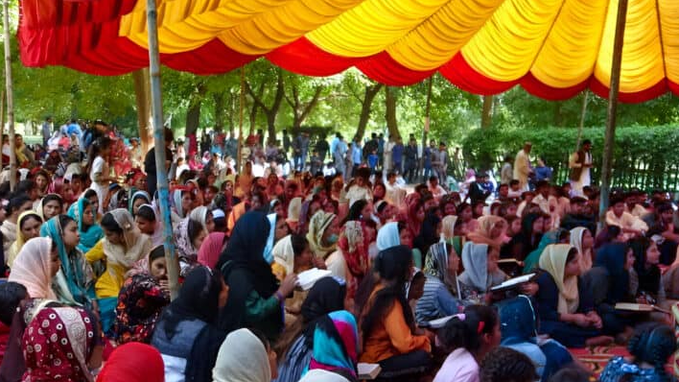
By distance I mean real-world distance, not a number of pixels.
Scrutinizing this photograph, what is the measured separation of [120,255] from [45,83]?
370 inches

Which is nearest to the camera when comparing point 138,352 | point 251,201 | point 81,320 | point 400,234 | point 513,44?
point 138,352

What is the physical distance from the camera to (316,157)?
88.5 feet

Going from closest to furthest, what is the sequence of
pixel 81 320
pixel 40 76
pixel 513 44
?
pixel 81 320 < pixel 513 44 < pixel 40 76

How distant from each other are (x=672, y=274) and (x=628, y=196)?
10.4 ft

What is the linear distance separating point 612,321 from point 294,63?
6.52m

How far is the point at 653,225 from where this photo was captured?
921 centimetres

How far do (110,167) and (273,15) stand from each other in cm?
348

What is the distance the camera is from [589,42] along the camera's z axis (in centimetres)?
1166

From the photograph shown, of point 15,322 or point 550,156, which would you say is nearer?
point 15,322

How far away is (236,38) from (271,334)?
18.4ft

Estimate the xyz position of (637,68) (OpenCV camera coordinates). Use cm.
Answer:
(470, -194, 1205)

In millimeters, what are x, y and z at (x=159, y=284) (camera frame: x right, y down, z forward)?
(-1157, 602, 4648)

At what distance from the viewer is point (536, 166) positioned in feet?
57.7

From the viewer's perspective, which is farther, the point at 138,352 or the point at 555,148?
the point at 555,148

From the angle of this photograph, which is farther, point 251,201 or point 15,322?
point 251,201

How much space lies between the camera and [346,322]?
382cm

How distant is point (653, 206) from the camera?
9701mm

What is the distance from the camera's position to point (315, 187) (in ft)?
33.7

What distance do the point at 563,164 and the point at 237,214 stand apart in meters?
14.2

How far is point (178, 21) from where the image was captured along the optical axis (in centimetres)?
813

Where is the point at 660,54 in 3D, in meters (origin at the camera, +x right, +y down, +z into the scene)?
(4.83, -2.06, 11.50)

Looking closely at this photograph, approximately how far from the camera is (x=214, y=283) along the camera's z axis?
3813 millimetres
